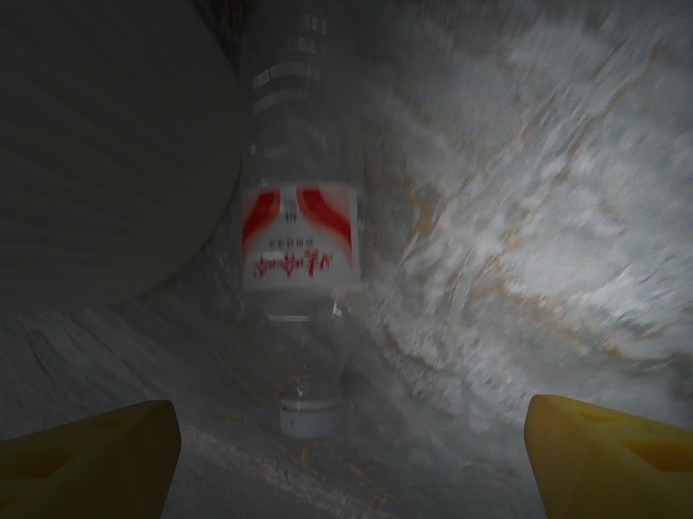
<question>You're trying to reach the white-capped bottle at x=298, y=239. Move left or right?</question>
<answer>left</answer>
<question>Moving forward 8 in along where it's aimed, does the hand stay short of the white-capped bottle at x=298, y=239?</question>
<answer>no</answer>
